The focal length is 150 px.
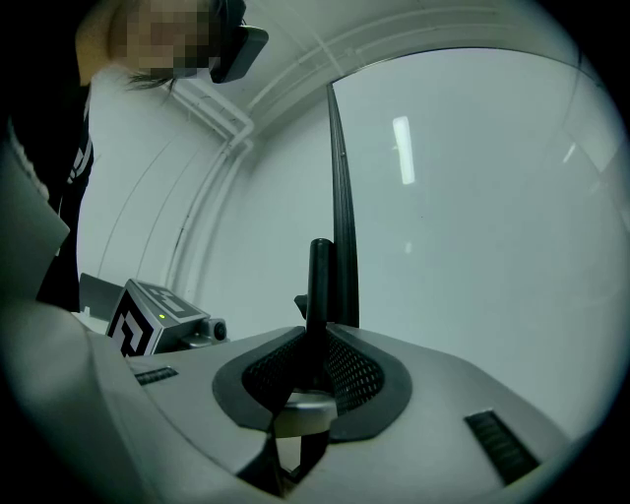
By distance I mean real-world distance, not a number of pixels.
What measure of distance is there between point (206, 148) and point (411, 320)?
2.109 meters

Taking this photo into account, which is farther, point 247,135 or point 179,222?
point 247,135

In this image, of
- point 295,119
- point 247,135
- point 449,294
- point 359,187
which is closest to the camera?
point 449,294

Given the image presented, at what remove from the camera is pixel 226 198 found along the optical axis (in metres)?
1.365

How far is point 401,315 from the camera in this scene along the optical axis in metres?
0.408

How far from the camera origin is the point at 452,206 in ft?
1.283

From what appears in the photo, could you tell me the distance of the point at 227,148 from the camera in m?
1.324

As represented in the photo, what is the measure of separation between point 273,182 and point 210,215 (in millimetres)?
658

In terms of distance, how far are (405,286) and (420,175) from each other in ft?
1.438

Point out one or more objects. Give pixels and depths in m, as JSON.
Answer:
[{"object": "dark post", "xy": [318, 286], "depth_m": 0.111}]

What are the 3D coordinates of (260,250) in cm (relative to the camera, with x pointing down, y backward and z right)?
(-0.6, -96.0, -37.9)

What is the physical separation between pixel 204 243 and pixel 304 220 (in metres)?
0.962

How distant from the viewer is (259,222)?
1090 mm

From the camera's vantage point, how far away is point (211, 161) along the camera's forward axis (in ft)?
3.999

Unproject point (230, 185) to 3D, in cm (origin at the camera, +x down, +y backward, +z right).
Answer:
(-71.8, -141.4, -93.8)

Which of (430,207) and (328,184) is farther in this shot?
(328,184)

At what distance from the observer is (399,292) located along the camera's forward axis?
43.3 centimetres

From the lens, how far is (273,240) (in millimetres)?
911
